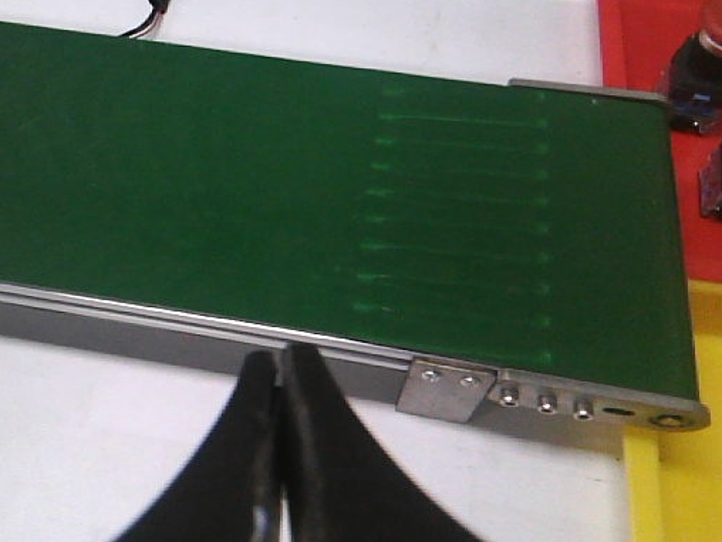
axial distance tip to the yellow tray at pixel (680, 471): 15.6 cm
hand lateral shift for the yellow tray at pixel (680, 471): right 18.1 cm
